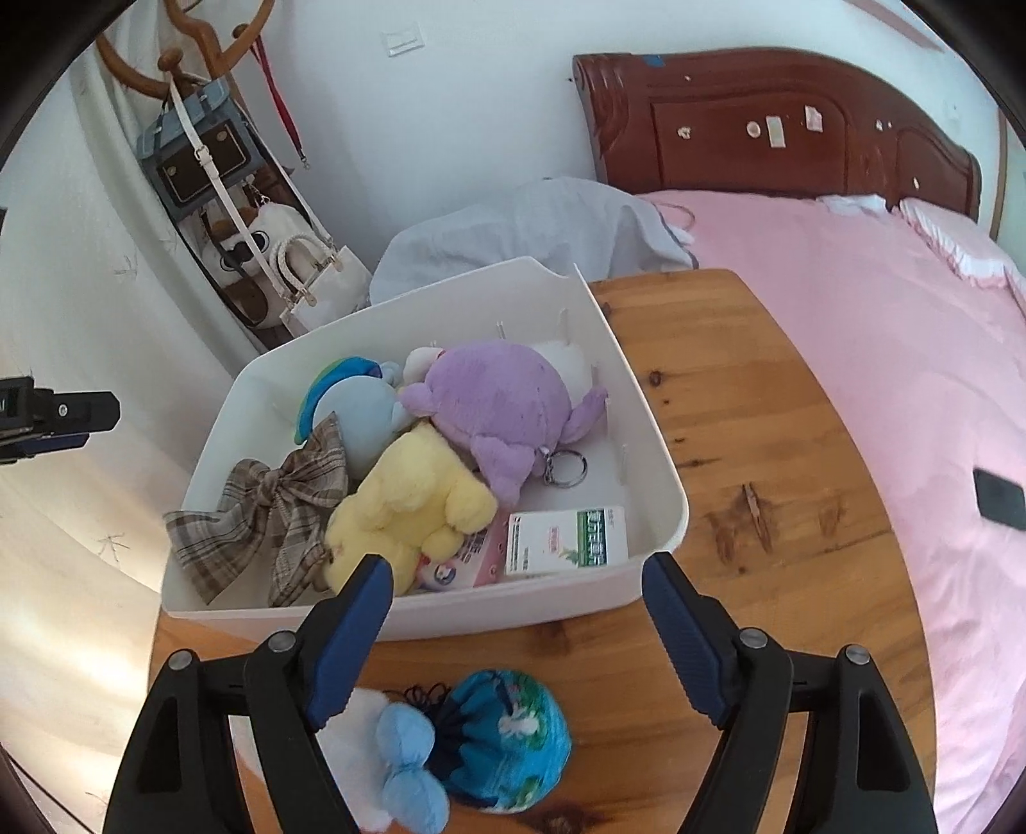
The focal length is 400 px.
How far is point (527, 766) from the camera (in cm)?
13.1
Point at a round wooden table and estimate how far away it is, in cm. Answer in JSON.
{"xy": [769, 487], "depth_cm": 21.1}
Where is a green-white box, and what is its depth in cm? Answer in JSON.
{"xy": [567, 532], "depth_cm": 19.0}
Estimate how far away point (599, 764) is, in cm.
14.7
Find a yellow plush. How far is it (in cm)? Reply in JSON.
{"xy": [410, 507], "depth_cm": 19.0}
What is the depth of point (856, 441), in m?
0.302
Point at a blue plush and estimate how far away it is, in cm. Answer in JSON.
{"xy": [359, 404], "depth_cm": 24.5}
